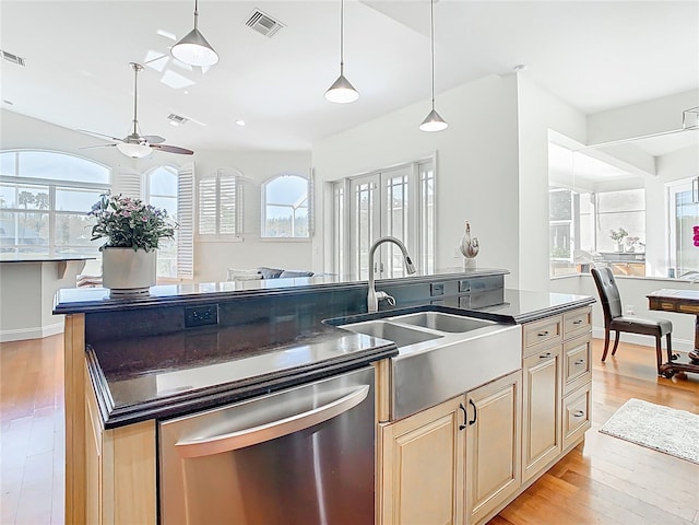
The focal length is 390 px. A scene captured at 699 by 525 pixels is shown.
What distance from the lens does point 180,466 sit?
86cm

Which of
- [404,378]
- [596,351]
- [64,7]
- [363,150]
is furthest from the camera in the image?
[363,150]

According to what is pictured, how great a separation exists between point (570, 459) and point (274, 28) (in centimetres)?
379

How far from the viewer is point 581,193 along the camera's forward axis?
5203 millimetres

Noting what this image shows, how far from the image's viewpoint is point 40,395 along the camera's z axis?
3.31 meters

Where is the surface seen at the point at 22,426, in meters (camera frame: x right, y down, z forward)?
(-2.29, 1.15, 2.72)

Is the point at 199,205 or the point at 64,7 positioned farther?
the point at 199,205

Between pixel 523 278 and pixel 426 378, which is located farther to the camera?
pixel 523 278

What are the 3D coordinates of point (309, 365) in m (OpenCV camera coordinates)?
(-0.11, 0.29, 1.09)

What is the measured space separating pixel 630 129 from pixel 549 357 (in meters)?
3.94

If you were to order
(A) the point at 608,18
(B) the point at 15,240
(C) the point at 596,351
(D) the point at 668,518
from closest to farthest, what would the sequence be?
(D) the point at 668,518 → (A) the point at 608,18 → (C) the point at 596,351 → (B) the point at 15,240

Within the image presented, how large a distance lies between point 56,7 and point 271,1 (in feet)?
6.77

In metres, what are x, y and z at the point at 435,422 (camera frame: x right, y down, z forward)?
(0.31, 0.58, 1.42)

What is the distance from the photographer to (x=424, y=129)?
122 inches

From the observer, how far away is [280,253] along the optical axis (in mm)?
7516

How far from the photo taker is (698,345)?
3.58 m

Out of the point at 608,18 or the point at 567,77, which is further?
the point at 567,77

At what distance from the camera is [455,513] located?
4.95 feet

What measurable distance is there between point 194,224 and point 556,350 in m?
6.85

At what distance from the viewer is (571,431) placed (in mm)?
2219

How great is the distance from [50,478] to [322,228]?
485 centimetres

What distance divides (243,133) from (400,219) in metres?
3.11

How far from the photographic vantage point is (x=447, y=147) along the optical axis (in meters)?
4.32
